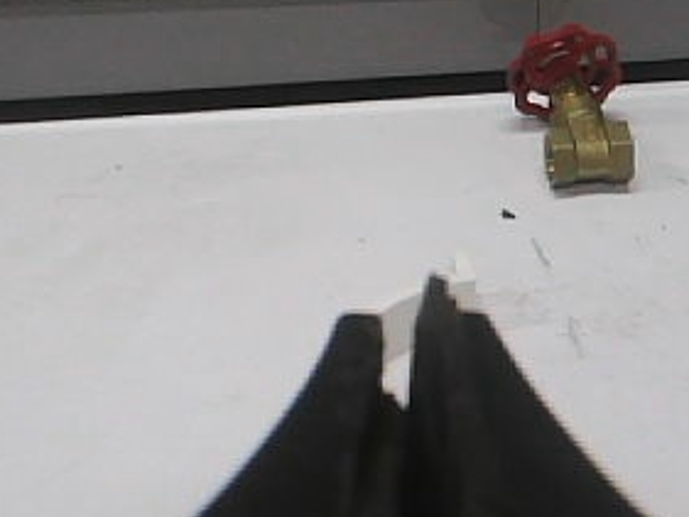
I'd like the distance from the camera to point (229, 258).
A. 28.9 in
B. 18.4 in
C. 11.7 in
B. 18.4 in
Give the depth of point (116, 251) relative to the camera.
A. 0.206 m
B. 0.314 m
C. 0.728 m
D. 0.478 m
D. 0.478 m
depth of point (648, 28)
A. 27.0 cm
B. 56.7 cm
B. 56.7 cm
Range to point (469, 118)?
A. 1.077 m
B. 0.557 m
B. 0.557 m
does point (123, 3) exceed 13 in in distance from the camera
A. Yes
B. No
A. Yes
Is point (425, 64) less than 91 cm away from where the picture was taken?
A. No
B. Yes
B. Yes
